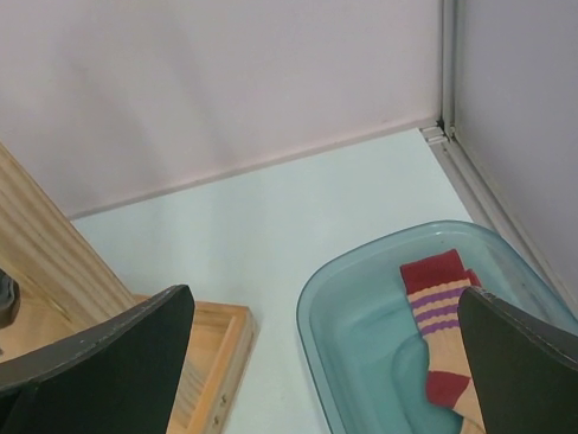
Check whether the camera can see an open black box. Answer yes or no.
no

